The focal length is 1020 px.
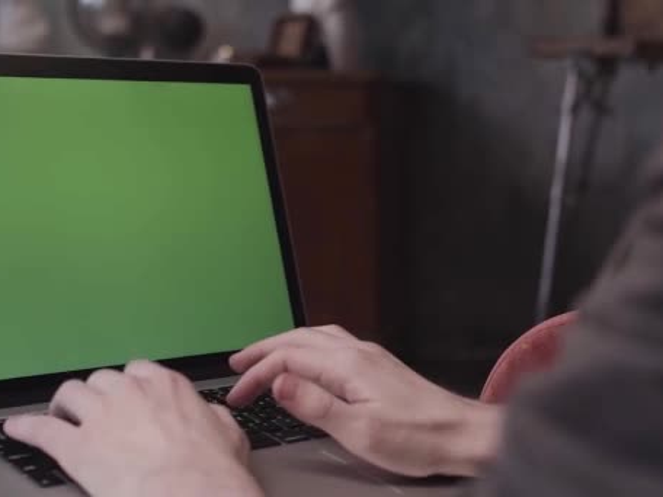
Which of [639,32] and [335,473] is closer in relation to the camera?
[335,473]

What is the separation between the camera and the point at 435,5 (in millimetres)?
2974

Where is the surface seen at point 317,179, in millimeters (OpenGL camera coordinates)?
(-36, 180, -2644)

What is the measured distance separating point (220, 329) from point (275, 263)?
0.09 m

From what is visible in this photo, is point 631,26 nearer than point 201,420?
No

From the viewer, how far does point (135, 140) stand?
0.88 meters

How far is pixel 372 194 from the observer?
8.87ft

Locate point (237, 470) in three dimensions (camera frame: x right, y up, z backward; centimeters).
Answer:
(-5, -12, -56)

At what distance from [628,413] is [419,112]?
9.09 feet

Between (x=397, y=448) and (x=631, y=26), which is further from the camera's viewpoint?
(x=631, y=26)

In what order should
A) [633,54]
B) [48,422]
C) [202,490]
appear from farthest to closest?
[633,54]
[48,422]
[202,490]

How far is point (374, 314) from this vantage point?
9.01 ft

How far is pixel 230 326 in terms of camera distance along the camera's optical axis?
0.91 meters

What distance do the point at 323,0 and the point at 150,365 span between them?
2296 mm

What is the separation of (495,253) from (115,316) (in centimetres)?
227

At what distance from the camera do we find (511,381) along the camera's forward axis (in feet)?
2.90

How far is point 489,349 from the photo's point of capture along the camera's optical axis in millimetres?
3082

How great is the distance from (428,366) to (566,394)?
2759 millimetres

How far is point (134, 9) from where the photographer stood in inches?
110

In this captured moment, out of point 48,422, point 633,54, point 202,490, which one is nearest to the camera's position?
point 202,490

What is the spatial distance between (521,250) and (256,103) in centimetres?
212

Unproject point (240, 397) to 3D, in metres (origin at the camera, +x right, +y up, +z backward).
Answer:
(-0.07, -0.11, -0.73)

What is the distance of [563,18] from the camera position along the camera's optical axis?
281cm
